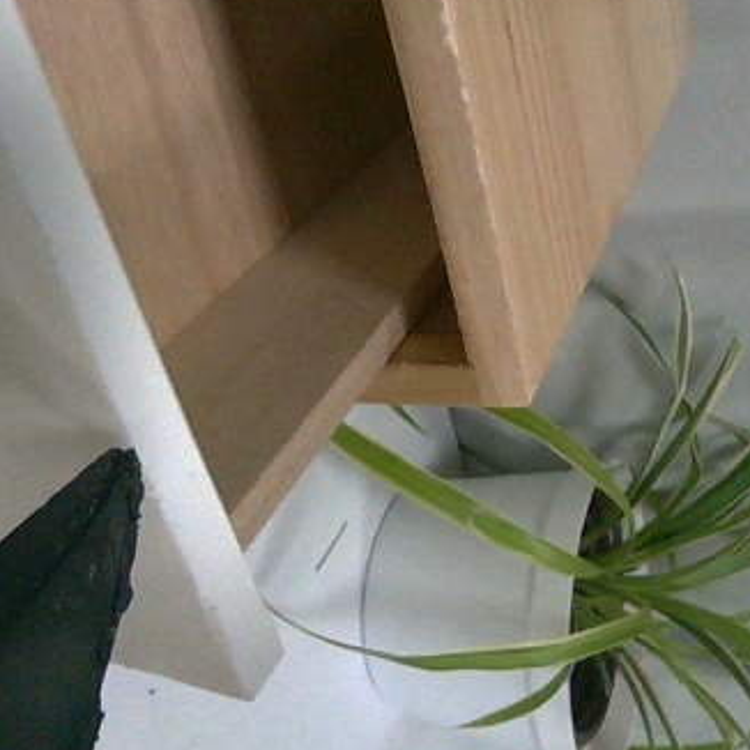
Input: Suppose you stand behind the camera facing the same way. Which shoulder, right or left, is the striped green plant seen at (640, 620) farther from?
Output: Left
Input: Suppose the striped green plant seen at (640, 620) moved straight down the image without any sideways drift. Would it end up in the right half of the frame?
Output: Yes
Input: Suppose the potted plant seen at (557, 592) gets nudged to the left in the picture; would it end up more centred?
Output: Yes
